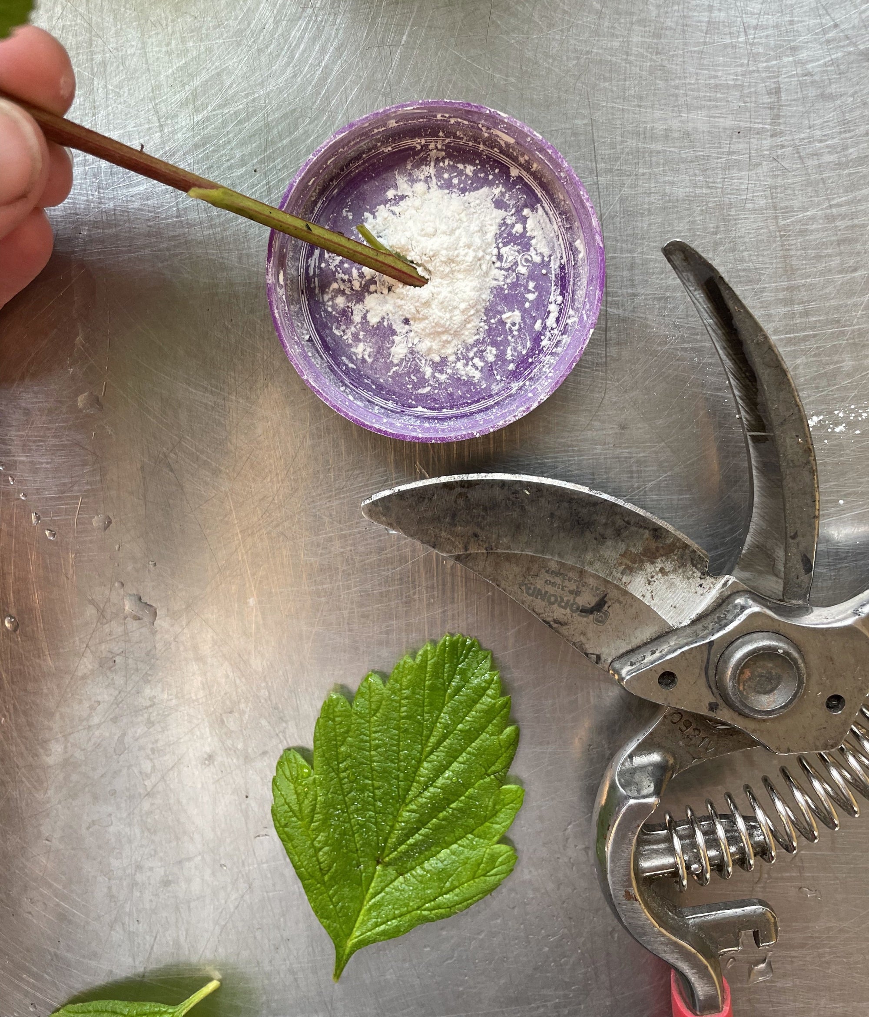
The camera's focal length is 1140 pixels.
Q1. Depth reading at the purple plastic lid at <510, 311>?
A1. Depth: 17.3 centimetres.

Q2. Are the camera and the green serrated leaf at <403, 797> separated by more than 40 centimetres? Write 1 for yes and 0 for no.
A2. 0

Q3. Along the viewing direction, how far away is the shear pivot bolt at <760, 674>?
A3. The shear pivot bolt at <760, 674> sits about 15.7 centimetres away.

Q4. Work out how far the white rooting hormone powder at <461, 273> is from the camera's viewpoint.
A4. It's 17.0 centimetres away.

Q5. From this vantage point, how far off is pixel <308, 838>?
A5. 18.3 centimetres.

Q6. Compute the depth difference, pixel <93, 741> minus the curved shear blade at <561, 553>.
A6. That's about 2.6 centimetres.

